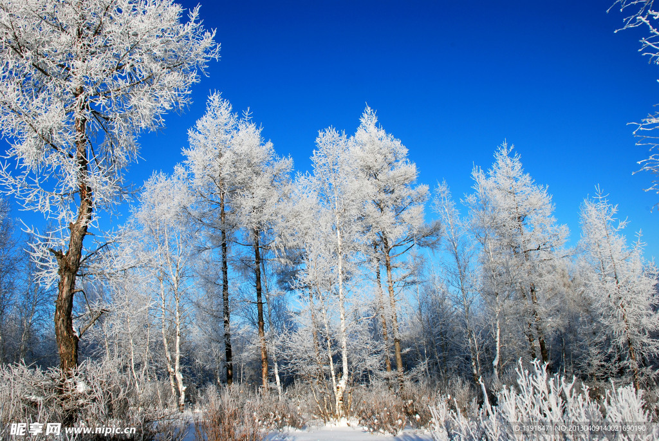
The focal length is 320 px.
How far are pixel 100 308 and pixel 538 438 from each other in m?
5.63

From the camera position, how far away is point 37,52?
4.53 metres

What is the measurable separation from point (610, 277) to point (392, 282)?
9.61m

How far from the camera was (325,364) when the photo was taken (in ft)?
31.8

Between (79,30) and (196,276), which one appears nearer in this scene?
(79,30)

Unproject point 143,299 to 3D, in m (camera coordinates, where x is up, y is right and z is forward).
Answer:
(-2.99, -7.03, 12.20)

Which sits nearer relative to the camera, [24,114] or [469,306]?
[24,114]

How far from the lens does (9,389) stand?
376 cm

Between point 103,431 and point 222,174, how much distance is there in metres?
9.10

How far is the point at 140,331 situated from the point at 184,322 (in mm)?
7676

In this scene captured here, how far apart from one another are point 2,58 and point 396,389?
13.0m

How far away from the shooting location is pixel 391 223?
39.0ft

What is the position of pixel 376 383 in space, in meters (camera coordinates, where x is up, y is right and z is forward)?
(-5.31, 1.52, 10.54)

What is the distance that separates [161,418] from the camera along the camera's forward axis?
420cm

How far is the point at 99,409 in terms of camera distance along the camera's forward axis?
13.1ft

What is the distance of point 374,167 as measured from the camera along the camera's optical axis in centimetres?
1311

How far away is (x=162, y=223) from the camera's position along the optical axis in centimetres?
1193

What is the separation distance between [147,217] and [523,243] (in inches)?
621

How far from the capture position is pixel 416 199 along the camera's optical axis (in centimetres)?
1292

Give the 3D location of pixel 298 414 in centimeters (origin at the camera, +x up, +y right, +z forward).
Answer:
(-446, -70, 745)

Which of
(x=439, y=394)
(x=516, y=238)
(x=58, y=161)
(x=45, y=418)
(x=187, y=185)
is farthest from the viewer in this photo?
(x=516, y=238)

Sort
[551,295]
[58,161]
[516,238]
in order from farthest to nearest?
[551,295]
[516,238]
[58,161]
